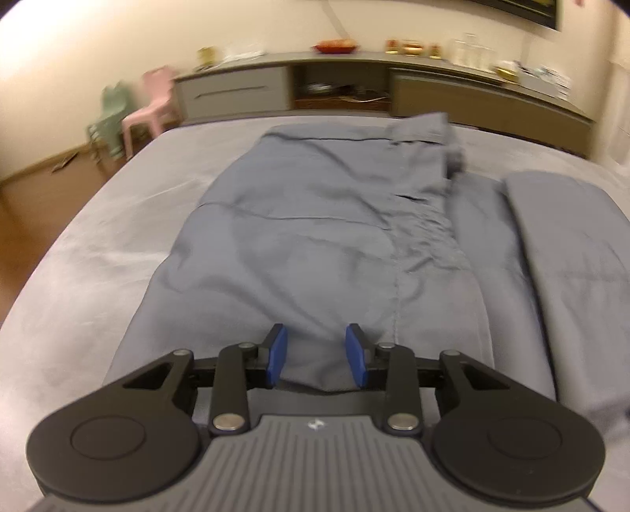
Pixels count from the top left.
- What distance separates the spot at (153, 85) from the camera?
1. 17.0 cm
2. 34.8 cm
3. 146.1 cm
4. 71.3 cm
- 3
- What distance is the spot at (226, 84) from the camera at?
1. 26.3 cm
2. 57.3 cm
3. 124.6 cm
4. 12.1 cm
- 3
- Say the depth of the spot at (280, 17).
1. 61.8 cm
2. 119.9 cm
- 2
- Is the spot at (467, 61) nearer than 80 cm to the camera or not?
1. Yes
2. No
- 2
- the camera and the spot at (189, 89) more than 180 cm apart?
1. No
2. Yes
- 1
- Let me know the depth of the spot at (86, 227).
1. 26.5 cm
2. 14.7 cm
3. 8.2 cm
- 1
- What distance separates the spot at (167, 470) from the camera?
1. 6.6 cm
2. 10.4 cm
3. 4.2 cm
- 3
